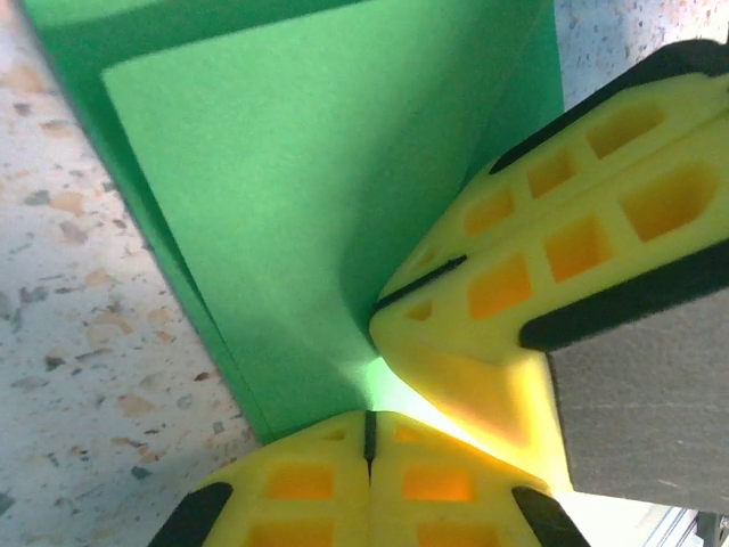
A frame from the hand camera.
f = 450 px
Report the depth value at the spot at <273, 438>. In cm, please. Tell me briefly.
8.1 cm from the camera.
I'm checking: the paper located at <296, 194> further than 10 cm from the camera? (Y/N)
N
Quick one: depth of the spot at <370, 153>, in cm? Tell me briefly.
7.9 cm, roughly.
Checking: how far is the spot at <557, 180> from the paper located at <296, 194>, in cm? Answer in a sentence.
The distance is about 4.4 cm.
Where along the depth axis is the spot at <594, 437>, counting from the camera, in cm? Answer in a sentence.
I'd estimate 5.9 cm.
